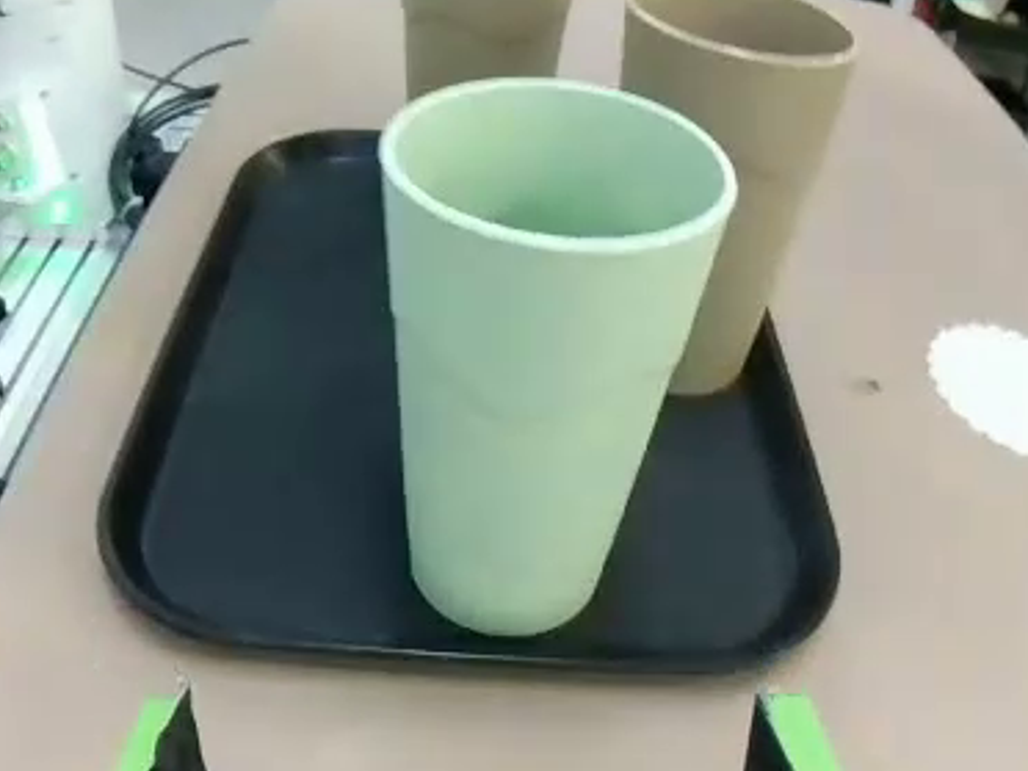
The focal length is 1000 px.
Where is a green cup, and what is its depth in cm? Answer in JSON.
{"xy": [545, 335], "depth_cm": 22.3}
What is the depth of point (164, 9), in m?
2.973
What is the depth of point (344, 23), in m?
0.709
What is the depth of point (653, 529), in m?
0.360
